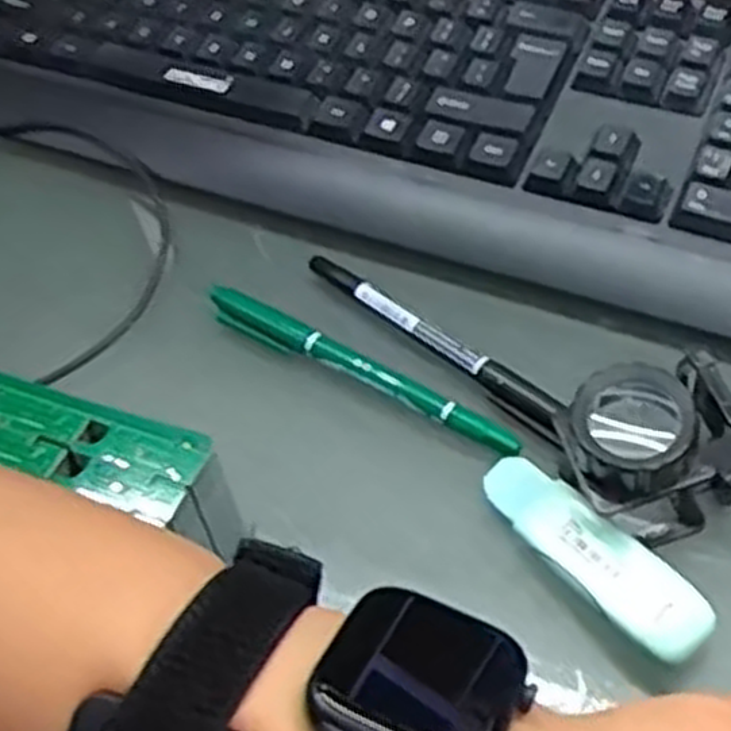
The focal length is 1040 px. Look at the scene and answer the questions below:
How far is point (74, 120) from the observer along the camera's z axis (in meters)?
0.489

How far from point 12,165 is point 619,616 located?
34.6 cm

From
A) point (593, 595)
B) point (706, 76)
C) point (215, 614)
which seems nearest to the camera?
point (215, 614)

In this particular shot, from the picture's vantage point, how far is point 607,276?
39.8cm

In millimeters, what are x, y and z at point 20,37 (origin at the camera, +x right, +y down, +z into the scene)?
(-162, -156, 505)

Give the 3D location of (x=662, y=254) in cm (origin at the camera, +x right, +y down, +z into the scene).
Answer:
(11.4, -4.3, 39.1)

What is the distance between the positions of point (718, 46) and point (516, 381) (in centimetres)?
17.6

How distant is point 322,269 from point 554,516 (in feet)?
0.504

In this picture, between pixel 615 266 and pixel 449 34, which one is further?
pixel 449 34

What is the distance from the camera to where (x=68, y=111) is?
48.9 centimetres

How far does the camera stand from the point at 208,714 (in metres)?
0.199

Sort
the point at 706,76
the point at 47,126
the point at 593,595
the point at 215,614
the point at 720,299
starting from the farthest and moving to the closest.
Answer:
the point at 47,126 > the point at 706,76 > the point at 720,299 > the point at 593,595 > the point at 215,614

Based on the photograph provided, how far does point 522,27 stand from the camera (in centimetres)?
45.2

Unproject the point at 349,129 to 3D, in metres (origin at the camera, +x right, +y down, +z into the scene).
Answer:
(-0.007, -0.101, 0.442)

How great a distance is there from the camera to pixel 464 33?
0.458 metres

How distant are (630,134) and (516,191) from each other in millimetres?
52

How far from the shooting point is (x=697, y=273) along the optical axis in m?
0.385

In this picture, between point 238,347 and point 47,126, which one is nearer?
point 238,347

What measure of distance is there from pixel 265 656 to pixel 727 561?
18.9 cm

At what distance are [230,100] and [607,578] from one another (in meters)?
0.272

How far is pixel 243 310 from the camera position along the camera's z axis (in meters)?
0.407

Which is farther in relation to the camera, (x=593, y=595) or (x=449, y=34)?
(x=449, y=34)

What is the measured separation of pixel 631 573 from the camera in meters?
0.314
